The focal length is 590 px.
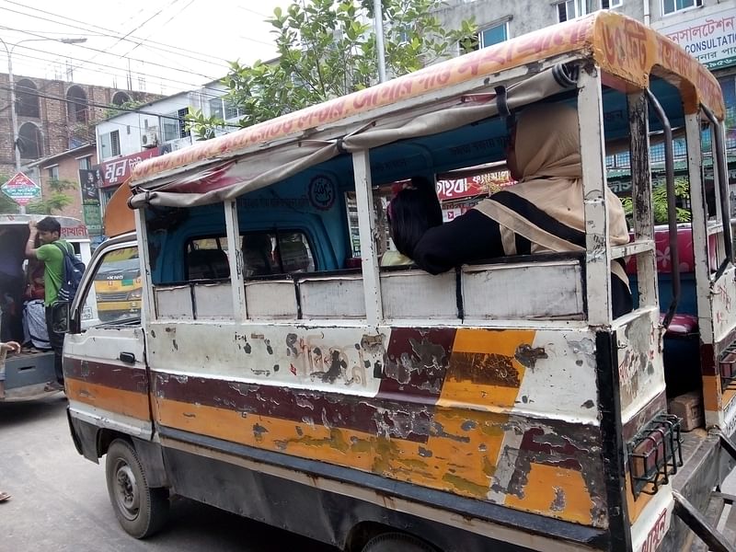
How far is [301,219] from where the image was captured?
4.41 meters

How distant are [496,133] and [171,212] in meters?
2.00

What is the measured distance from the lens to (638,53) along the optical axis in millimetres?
2053

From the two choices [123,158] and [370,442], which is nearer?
[370,442]

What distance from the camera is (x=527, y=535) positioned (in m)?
1.96

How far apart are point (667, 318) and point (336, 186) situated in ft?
9.30

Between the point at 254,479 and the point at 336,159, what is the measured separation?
81.1 inches

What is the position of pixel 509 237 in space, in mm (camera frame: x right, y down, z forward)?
(515, -139, 2150)

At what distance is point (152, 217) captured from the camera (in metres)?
3.52

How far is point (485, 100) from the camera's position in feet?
6.49

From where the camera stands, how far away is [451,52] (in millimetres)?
12109

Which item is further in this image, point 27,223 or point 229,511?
point 27,223

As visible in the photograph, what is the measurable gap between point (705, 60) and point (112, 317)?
12248 millimetres

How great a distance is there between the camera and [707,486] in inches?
100

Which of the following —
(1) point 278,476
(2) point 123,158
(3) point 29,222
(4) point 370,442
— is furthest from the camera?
(2) point 123,158

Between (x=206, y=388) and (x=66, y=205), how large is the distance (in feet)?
76.2

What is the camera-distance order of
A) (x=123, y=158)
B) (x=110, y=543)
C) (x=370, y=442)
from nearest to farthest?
(x=370, y=442) → (x=110, y=543) → (x=123, y=158)

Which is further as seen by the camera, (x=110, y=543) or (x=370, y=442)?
(x=110, y=543)

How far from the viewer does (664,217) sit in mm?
8297

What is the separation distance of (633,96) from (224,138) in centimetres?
185

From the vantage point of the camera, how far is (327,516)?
2.65 meters

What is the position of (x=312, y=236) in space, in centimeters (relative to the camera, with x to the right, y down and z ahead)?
(-43, -30, 453)

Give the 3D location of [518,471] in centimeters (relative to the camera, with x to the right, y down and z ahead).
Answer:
(50, 65, 197)
